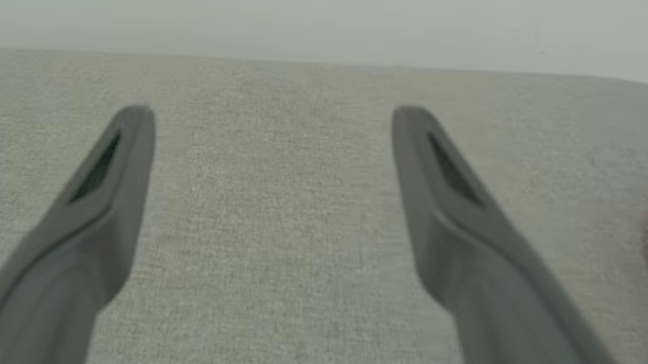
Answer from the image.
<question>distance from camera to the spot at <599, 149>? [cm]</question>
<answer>~42.8 cm.</answer>
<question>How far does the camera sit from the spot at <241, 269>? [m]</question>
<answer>~0.313 m.</answer>
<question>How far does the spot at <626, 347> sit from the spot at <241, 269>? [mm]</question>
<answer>~184 mm.</answer>
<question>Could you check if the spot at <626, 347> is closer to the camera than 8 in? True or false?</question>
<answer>False.</answer>
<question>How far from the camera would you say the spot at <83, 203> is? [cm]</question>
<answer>~8.1 cm.</answer>
